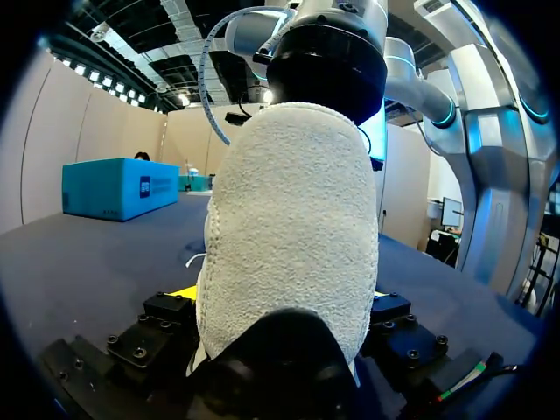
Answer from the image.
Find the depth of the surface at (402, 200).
It's roughly 214.6 cm from the lens.

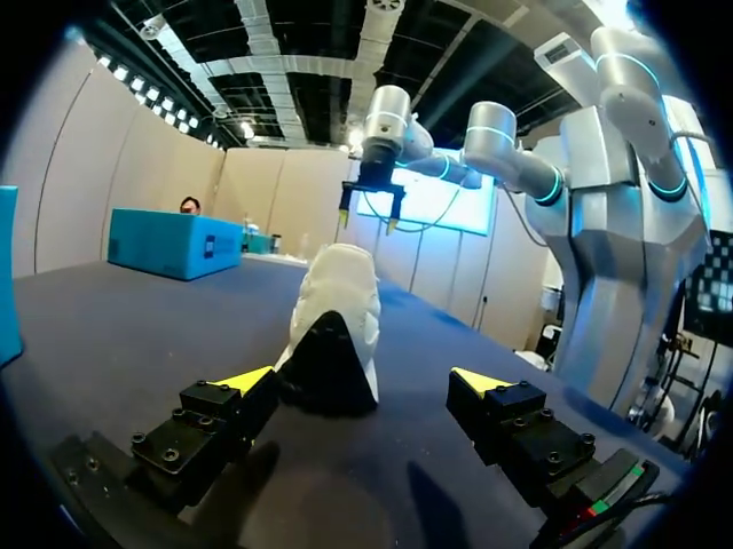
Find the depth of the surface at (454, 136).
It's roughly 402.0 cm from the lens.

